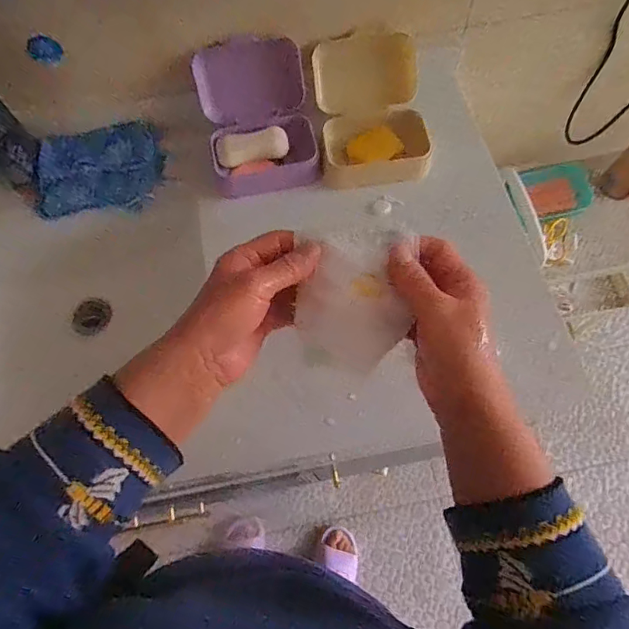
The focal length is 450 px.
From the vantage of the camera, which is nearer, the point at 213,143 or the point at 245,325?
the point at 245,325

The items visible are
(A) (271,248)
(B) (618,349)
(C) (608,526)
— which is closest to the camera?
(A) (271,248)

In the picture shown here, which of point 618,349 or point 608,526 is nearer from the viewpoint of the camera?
point 608,526

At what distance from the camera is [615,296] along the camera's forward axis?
1.042 metres

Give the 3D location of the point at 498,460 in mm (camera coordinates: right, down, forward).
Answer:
(117, 93, 285)

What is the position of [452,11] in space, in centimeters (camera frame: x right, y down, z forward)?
(17.7, -39.0, 57.8)

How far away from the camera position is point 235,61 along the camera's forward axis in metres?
0.556

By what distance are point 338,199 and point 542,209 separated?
0.468 metres

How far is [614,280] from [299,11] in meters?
0.896

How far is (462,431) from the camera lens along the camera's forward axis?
303mm

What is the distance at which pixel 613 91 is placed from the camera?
68.9 cm

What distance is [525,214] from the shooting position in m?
0.750

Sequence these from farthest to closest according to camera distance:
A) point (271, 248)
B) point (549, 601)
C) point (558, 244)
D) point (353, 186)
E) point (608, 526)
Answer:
point (608, 526) → point (558, 244) → point (353, 186) → point (271, 248) → point (549, 601)

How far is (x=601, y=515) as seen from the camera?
1155mm

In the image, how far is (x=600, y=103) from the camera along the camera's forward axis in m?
0.710

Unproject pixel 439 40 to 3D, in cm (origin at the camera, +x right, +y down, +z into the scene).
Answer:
(16.7, -36.4, 59.7)

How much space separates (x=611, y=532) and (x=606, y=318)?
0.593 m

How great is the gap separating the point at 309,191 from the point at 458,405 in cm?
36.3

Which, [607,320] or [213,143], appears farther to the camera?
[607,320]

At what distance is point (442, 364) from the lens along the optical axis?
0.305 meters

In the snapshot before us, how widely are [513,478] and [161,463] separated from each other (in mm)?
248

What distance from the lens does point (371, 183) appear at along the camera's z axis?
0.567 m

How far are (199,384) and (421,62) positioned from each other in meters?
0.549
